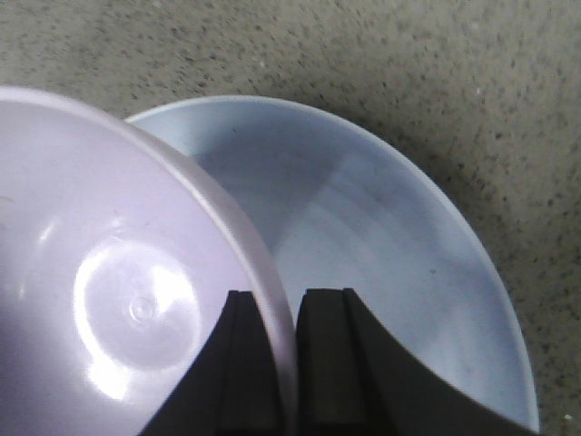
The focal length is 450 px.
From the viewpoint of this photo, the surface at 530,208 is 17.6 cm away.
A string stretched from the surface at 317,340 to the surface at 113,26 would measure 23.2 cm.
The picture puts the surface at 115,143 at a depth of 12.7 cm.
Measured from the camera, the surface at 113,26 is 25.2 cm away.
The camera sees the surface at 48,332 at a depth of 16.4 cm.
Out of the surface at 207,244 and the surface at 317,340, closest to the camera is the surface at 317,340.
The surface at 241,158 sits 19.6 cm from the camera.
